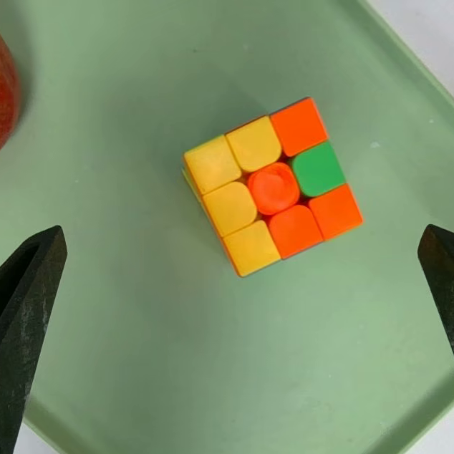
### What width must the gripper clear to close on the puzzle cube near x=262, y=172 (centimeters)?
5.6 cm

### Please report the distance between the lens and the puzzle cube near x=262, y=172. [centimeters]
18.5 cm

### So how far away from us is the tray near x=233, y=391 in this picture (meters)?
0.253 m

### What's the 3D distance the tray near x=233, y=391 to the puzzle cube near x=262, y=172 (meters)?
0.126 m

